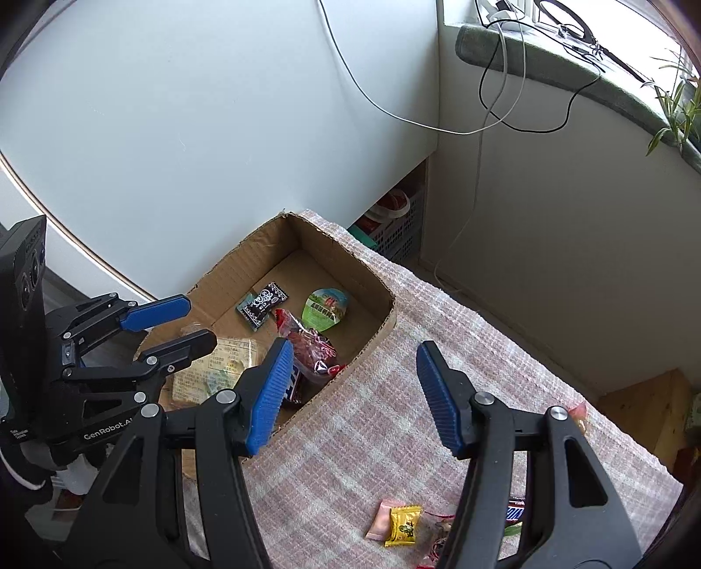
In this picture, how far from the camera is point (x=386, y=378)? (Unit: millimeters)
243 millimeters

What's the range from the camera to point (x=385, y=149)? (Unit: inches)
17.6 inches

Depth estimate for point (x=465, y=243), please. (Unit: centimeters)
73.1 centimeters

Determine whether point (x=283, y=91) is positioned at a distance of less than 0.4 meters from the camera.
Yes

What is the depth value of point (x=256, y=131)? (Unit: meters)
0.256 meters

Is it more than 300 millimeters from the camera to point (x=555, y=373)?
Yes

